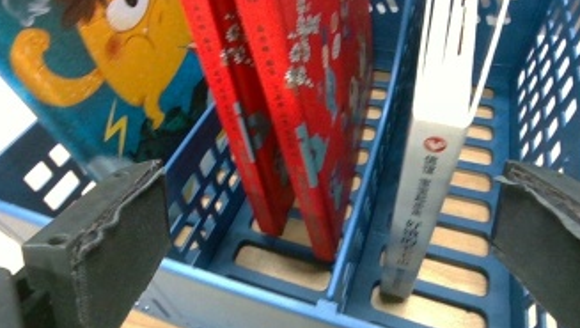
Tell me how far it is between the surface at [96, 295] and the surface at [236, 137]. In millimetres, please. About 112 millimetres
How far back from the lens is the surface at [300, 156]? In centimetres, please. About 15.6 centimetres
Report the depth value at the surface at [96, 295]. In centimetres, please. About 6.6 centimetres
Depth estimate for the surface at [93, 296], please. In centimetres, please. About 6.5 centimetres
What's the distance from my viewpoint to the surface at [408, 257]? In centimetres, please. About 17.2 centimetres
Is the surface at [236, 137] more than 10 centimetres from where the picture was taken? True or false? True
